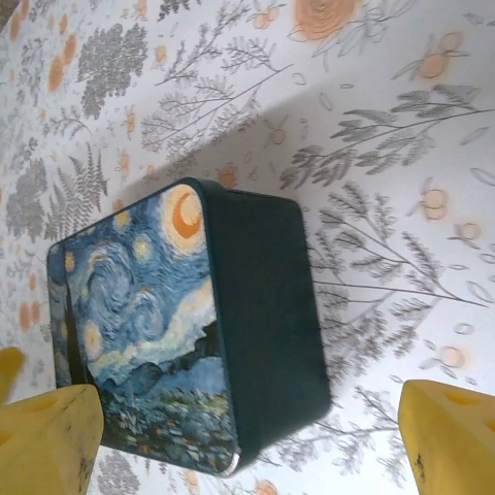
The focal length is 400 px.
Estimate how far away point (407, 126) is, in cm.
18.7
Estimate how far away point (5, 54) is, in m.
0.589
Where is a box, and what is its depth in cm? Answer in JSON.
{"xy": [184, 304], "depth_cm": 18.0}
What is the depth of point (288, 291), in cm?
20.1
